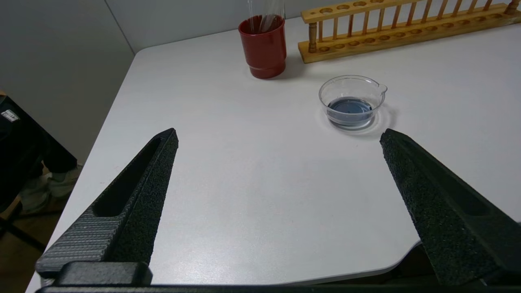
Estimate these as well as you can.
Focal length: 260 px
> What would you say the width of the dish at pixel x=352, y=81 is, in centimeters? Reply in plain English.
The dish at pixel x=352, y=81 is approximately 8.9 cm in width.
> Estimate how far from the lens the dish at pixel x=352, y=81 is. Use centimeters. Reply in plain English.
Relative to the camera, the dish at pixel x=352, y=81 sits at a depth of 41.6 cm.
